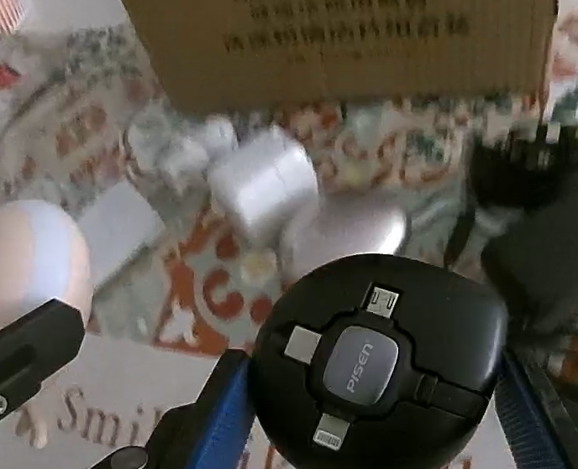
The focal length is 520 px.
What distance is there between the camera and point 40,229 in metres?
0.147

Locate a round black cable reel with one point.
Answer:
(380, 370)

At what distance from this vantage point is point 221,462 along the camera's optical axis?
0.301ft

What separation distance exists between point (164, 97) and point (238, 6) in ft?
0.421

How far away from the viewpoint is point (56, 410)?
0.244 meters

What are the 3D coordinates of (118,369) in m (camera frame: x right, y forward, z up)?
(-0.088, 0.247, -0.067)

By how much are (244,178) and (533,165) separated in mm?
130

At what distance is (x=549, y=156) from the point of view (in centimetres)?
21.0

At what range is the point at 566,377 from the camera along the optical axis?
7.11 inches

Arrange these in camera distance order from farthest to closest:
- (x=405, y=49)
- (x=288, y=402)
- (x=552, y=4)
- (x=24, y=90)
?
(x=24, y=90) > (x=405, y=49) > (x=552, y=4) > (x=288, y=402)

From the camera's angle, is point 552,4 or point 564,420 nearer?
point 564,420

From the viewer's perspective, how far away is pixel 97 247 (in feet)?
0.904

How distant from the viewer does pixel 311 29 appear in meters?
0.257

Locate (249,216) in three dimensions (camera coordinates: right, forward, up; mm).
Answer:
(-18, 237, 8)

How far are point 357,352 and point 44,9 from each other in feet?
2.121

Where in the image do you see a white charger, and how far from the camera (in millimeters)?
(262,185), 231 millimeters

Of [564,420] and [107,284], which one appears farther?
[107,284]

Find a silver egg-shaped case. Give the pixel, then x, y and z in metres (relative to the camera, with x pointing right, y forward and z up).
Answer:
(346, 231), at (0.024, 0.220, 0.001)

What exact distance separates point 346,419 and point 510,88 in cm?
23.8

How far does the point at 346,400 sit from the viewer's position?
0.100m
